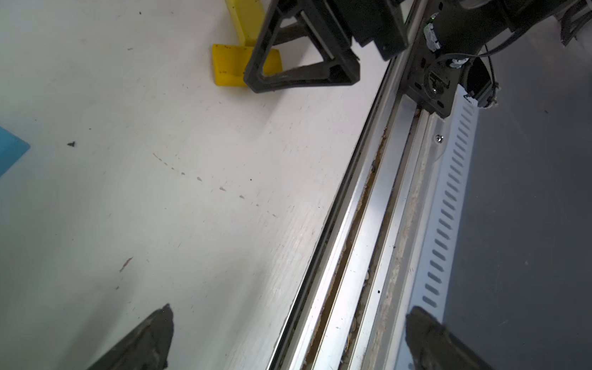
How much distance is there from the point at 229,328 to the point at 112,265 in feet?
0.284

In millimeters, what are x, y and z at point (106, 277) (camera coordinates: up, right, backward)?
(-55, -120, -148)

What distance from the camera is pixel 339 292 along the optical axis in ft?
0.664

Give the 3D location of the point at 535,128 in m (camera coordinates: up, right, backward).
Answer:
(0.079, 0.356, -0.365)

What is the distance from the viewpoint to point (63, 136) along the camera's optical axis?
15.6cm

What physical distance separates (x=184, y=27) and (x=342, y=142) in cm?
17.0

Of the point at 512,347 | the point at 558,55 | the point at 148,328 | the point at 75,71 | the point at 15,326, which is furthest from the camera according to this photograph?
the point at 558,55

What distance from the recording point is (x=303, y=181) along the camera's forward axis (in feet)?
0.698

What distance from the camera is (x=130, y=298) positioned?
0.493ft

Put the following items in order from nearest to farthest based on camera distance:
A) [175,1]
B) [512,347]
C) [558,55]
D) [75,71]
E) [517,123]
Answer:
1. [75,71]
2. [175,1]
3. [512,347]
4. [517,123]
5. [558,55]

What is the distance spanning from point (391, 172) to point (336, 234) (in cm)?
9.2

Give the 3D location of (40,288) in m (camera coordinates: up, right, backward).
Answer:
(-0.057, -0.151, -0.136)

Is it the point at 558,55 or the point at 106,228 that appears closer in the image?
the point at 106,228

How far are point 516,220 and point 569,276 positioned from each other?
0.105 metres

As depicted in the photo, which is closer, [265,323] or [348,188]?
[265,323]

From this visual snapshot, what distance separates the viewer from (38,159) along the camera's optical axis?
14.8 centimetres

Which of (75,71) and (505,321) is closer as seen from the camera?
(75,71)

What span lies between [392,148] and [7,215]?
30.6 centimetres

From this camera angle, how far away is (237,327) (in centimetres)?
16.9

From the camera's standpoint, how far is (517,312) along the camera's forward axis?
26.6 cm

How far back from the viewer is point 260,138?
20.6 cm

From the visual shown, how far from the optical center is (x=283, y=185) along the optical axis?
205 mm

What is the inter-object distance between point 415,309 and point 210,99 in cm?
19.3
